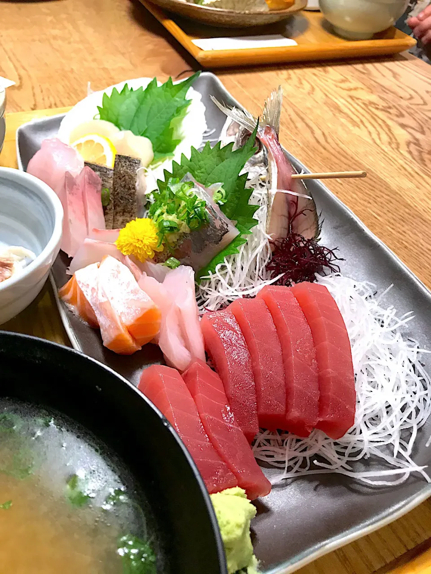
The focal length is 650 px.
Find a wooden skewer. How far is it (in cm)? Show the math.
Position in the image: (330, 175)
Edge pixels: (292, 176), (366, 174)
Size in the image = √((366 - 292)² + (176 - 174)²) = 74 px
Actual size ≈ 4.3 cm
Distance = focal length × actual size / size in the image = 650 × 4.3 / 74 = 37.8 cm
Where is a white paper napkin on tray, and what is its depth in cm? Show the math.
Position in the image: (244, 42)
Edge pixels: (193, 43), (294, 41)
Size in the image = √((294 - 193)² + (43 - 41)²) = 101 px
Actual size ≈ 8.5 cm
Distance = focal length × actual size / size in the image = 650 × 8.5 / 101 = 54.7 cm
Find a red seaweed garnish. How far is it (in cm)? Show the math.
Position in the image: (300, 257)
Edge pixels: (270, 259), (342, 259)
Size in the image = 342 - 270 = 72 px
Actual size ≈ 4.2 cm
Distance = focal length × actual size / size in the image = 650 × 4.2 / 72 = 37.9 cm
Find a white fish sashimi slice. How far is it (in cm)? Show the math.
Position in the image: (187, 309)
Edge pixels: (177, 267), (199, 358)
Size in the image = √((199 - 177)² + (358 - 267)²) = 94 px
Actual size ≈ 4.6 cm
Distance = focal length × actual size / size in the image = 650 × 4.6 / 94 = 31.8 cm
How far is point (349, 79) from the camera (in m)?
0.554
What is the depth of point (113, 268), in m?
0.323
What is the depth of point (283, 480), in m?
0.284
